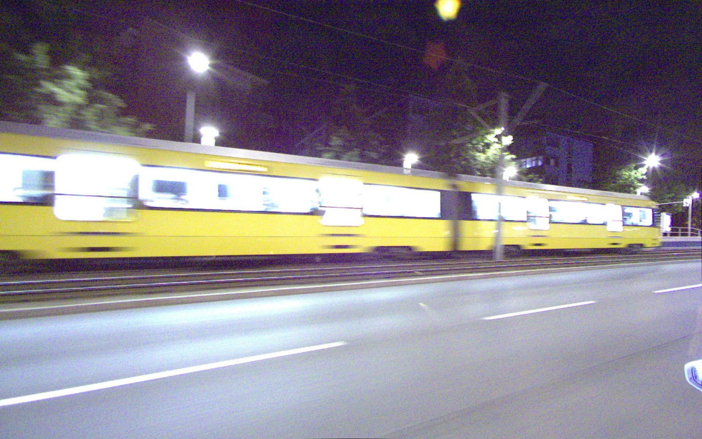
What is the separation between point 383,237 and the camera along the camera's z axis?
13908 millimetres

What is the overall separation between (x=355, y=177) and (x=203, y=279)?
6.48m

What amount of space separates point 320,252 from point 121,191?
6571 mm

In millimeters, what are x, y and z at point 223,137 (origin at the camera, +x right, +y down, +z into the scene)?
(-16367, -10153, 45163)

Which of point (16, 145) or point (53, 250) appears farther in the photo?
point (53, 250)

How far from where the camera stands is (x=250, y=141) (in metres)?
48.6

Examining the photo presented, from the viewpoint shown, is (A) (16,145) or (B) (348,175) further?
(B) (348,175)

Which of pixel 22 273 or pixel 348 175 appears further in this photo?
pixel 348 175

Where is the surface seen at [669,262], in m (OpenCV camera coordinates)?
(13.33, 1.63, 15.20)

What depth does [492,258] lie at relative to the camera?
14711mm

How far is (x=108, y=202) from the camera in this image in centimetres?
971

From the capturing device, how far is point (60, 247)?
30.2 ft

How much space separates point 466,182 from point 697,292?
898cm

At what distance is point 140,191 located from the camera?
1002 centimetres

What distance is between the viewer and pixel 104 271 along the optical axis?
1004 centimetres

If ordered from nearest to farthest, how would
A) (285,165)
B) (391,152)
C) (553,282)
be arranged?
1. (553,282)
2. (285,165)
3. (391,152)

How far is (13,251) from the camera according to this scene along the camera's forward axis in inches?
349

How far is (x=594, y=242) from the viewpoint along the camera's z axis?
68.6ft

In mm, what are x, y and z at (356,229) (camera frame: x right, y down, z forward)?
(97, 244, 13328)

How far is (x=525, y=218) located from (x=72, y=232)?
18.1m

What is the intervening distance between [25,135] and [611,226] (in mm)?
28602

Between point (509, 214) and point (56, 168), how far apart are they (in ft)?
61.6

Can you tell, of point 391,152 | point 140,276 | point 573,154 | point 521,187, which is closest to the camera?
point 140,276
